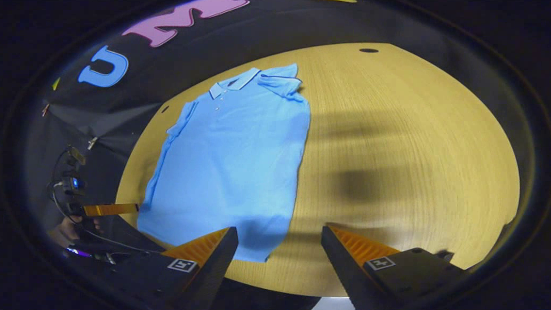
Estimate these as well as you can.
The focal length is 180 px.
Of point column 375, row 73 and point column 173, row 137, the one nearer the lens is point column 375, row 73.
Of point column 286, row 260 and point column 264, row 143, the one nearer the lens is point column 286, row 260.
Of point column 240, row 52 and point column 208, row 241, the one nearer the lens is point column 208, row 241.
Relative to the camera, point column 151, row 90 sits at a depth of 58 centimeters.
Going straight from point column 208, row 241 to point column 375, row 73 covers 39 centimeters.
